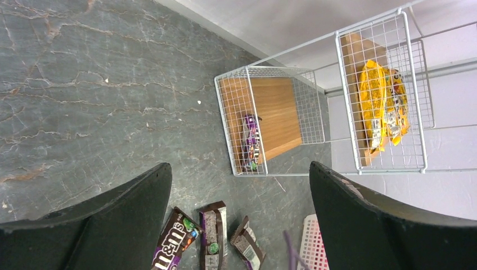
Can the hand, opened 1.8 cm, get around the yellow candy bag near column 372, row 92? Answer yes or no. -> no
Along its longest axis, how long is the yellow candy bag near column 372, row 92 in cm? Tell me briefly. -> around 12.1 cm
